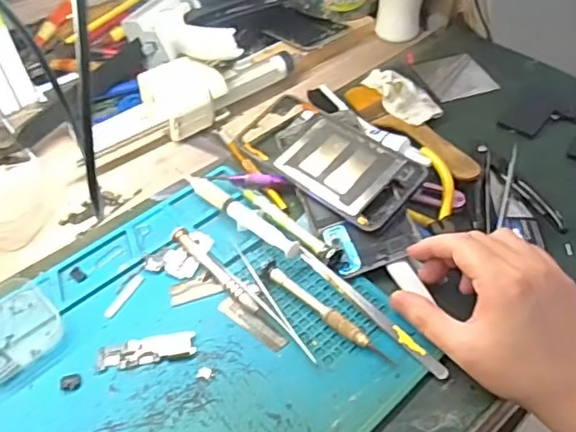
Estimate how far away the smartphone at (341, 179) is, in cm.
45.8
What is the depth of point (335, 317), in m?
0.385
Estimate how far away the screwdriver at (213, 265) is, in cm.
41.2
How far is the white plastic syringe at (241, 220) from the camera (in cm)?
44.8
